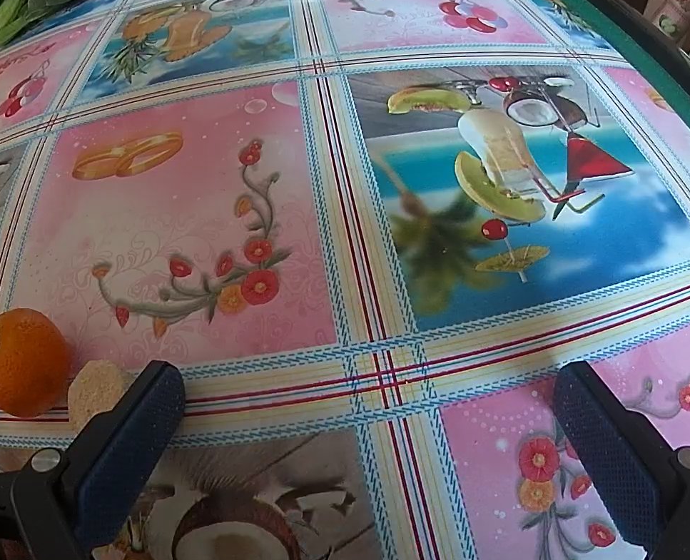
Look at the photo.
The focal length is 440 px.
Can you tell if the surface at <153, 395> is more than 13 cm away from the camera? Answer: no
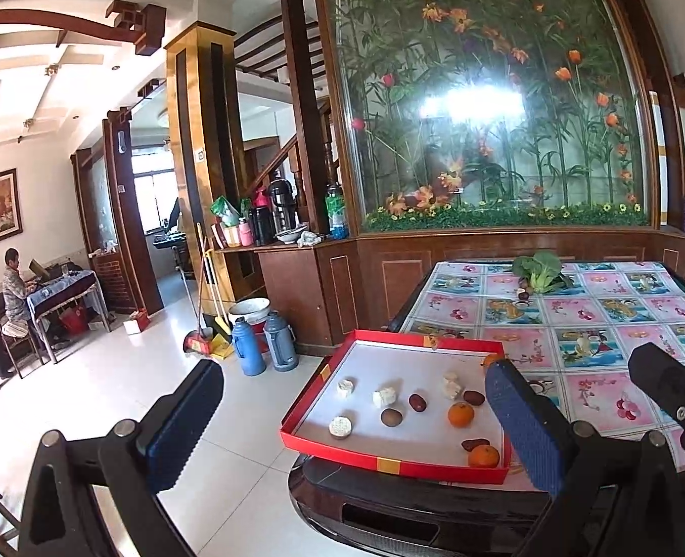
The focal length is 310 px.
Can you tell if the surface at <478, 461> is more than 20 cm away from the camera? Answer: yes
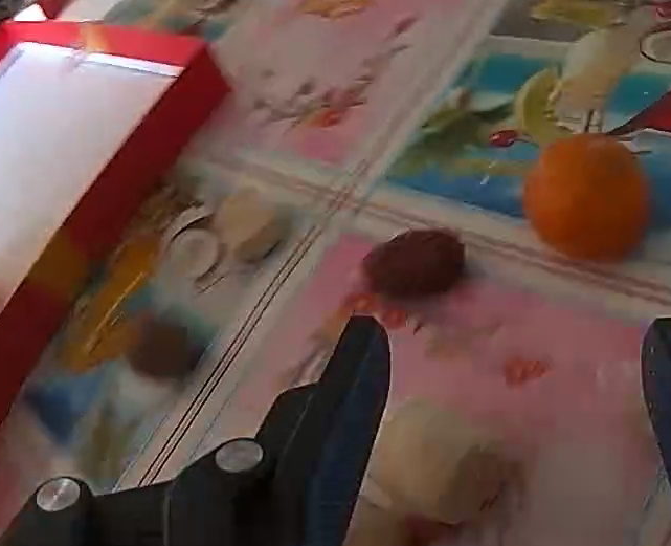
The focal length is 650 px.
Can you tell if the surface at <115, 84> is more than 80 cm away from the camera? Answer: no
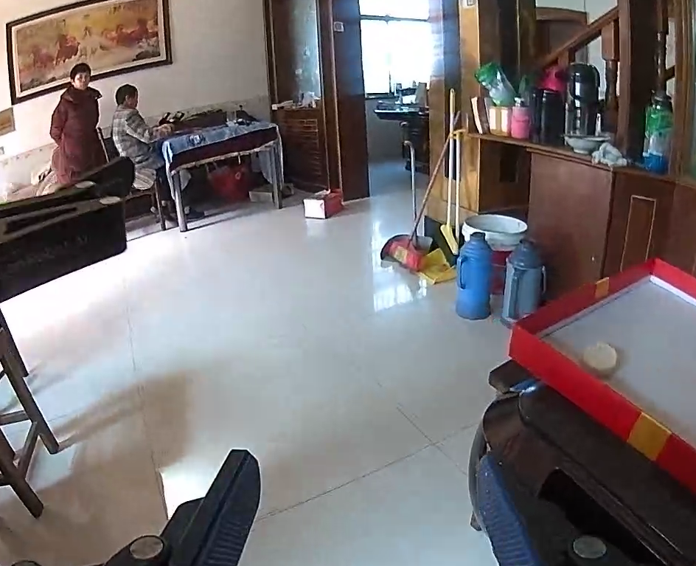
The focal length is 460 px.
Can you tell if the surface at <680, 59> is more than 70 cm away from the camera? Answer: yes
